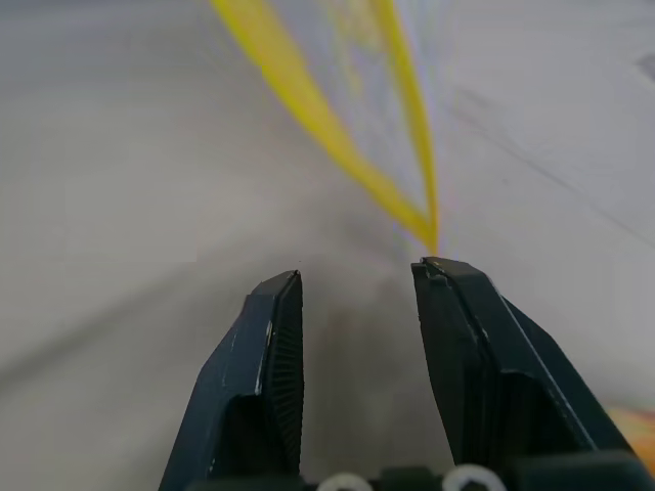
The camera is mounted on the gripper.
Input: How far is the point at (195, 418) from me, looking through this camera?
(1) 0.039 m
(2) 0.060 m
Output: (2) 0.060 m
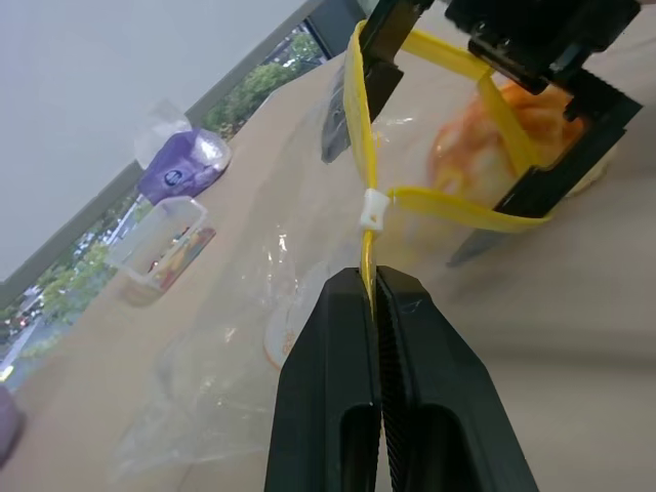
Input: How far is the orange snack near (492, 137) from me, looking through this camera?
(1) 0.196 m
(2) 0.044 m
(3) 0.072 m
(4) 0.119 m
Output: (1) 0.196 m
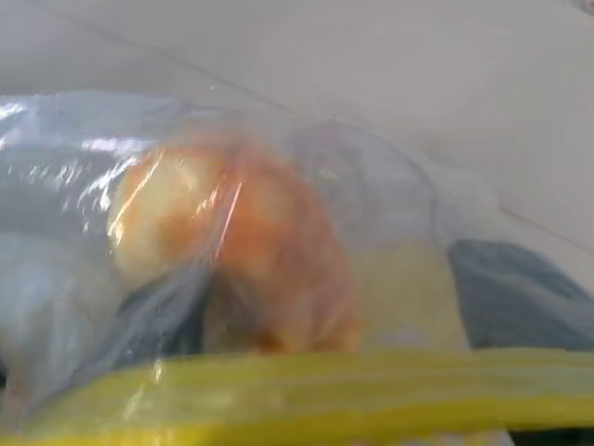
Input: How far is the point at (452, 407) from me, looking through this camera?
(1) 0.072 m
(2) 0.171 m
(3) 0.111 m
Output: (1) 0.072 m
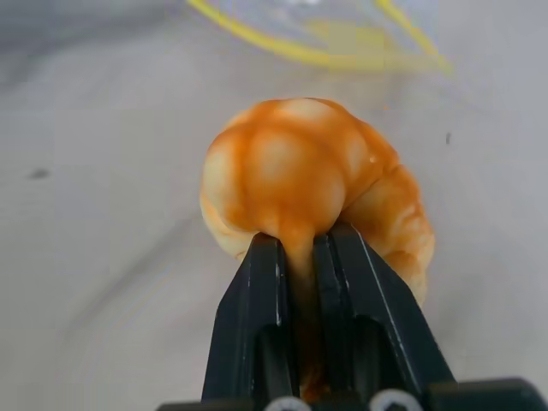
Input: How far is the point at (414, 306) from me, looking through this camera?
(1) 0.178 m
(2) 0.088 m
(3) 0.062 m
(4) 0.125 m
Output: (3) 0.062 m
